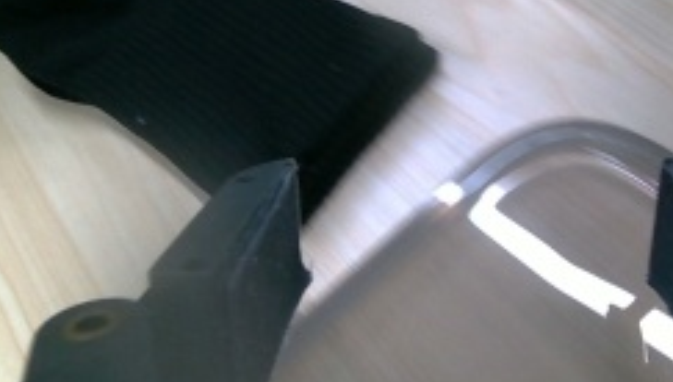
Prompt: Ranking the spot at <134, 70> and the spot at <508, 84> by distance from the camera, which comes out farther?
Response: The spot at <134, 70>.

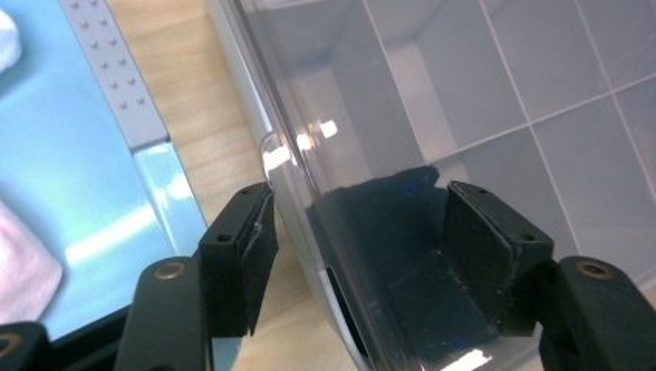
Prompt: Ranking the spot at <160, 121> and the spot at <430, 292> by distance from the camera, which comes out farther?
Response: The spot at <430, 292>.

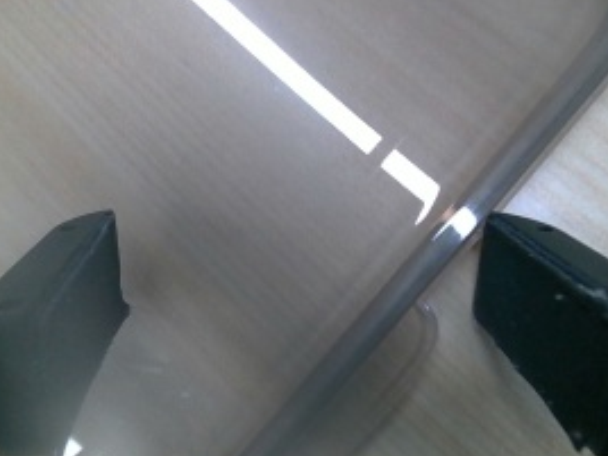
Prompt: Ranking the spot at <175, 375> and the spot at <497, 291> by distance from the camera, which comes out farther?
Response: The spot at <175, 375>.

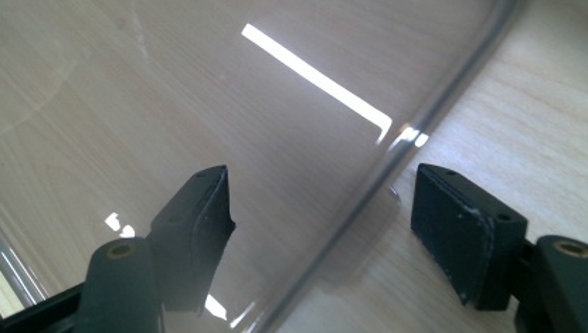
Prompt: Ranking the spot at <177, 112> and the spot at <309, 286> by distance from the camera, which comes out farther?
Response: The spot at <177, 112>.

